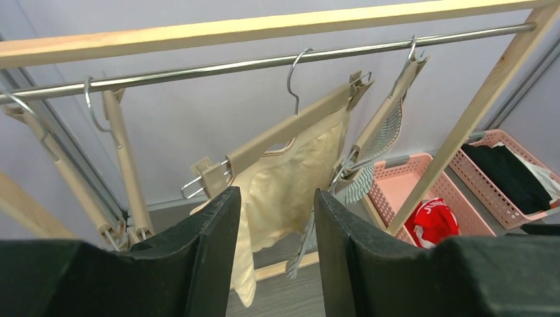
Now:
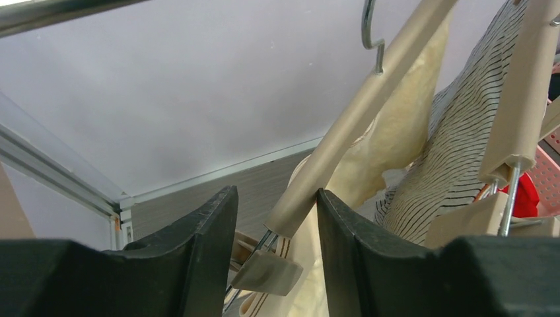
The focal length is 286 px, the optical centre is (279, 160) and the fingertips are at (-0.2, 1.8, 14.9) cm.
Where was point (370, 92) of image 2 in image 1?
[287, 122]
